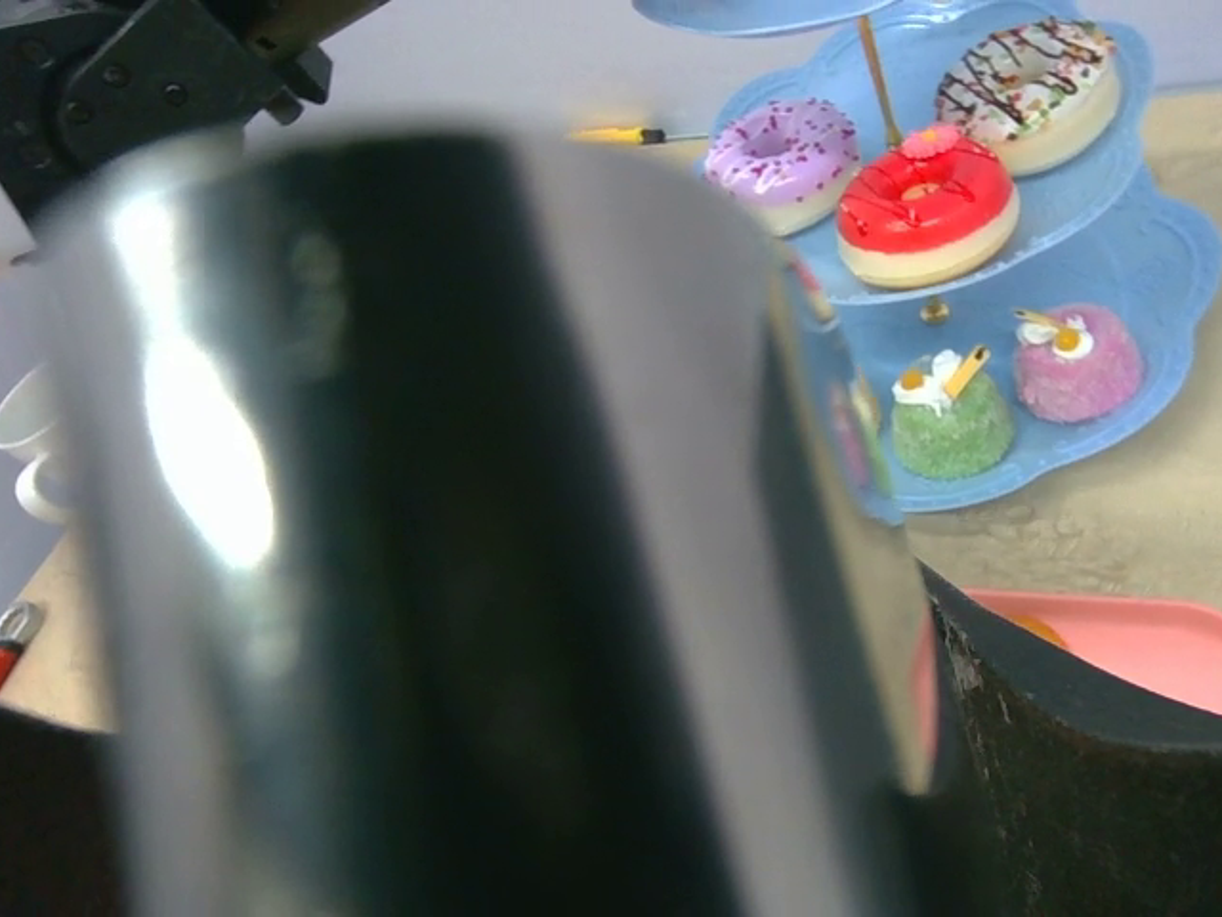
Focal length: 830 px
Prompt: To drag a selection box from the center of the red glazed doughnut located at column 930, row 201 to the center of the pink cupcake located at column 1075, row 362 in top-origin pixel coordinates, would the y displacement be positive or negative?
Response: positive

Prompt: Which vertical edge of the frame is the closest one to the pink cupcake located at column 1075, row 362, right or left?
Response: right

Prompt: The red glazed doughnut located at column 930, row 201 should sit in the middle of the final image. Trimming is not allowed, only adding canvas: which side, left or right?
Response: right

